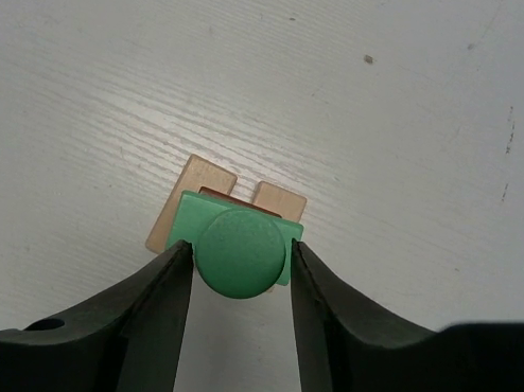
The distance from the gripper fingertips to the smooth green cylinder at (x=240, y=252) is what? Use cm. 1.4 centimetres away.
